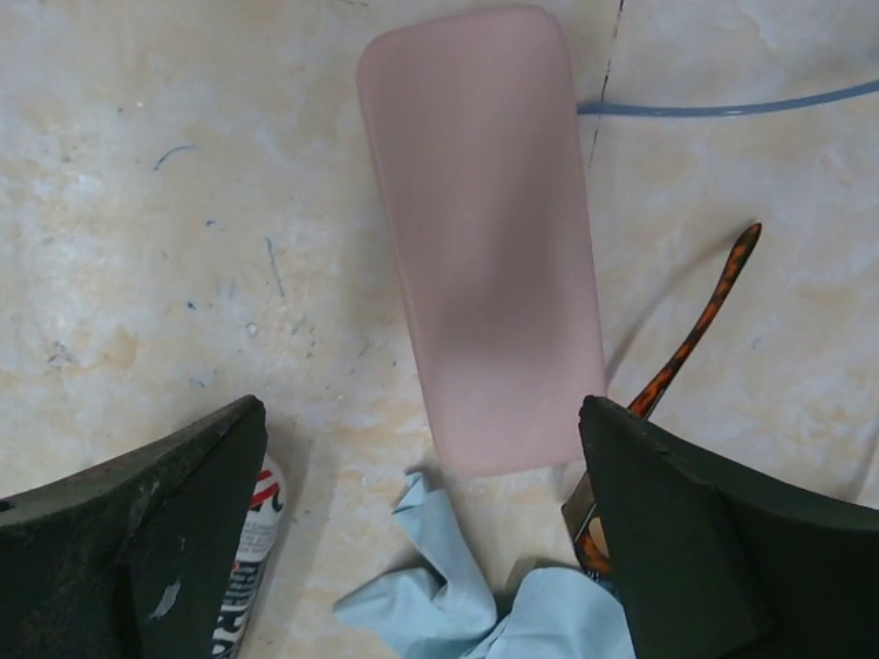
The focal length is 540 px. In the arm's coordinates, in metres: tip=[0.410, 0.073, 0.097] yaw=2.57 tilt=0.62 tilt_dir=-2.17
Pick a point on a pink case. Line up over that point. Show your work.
Pink case: at (469, 102)
Where the gripper would land: (424, 355)
Offset right in the picture: about 0.014 m
Offset up in the picture: about 0.086 m
Picture right, in the arm's axes = (cos(yaw), sin(yaw)) = (cos(2.57), sin(2.57)) = (-0.841, 0.541)
Picture up, in the arm's axes = (-sin(yaw), cos(yaw)) = (-0.541, -0.841)
Move = offset right * picture right + offset up * picture up = 0.014 * (-0.841, 0.541) + 0.086 * (-0.541, -0.841) = (-0.058, -0.065) m
Goal = tip + move = (0.410, 0.073) + (-0.058, -0.065) = (0.352, 0.008) m
Length of the move = sqrt((-0.058)^2 + (-0.065)^2) = 0.087 m
Lined up already (within 0.02 m)? 0.087 >= 0.02, so no
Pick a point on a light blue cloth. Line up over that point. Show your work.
Light blue cloth: at (401, 611)
Where the gripper would land: (424, 355)
Offset right in the picture: about -0.010 m
Offset up in the picture: about -0.136 m
Picture right, in the arm's axes = (cos(yaw), sin(yaw)) = (cos(2.57), sin(2.57)) = (-0.841, 0.541)
Picture up, in the arm's axes = (-sin(yaw), cos(yaw)) = (-0.541, -0.841)
Move = offset right * picture right + offset up * picture up = -0.010 * (-0.841, 0.541) + (-0.136) * (-0.541, -0.841) = (0.082, 0.109) m
Goal = tip + move = (0.410, 0.073) + (0.082, 0.109) = (0.492, 0.182) m
Length of the move = sqrt(0.082^2 + 0.109^2) = 0.136 m
Lined up already (within 0.02 m)? 0.136 >= 0.02, so no
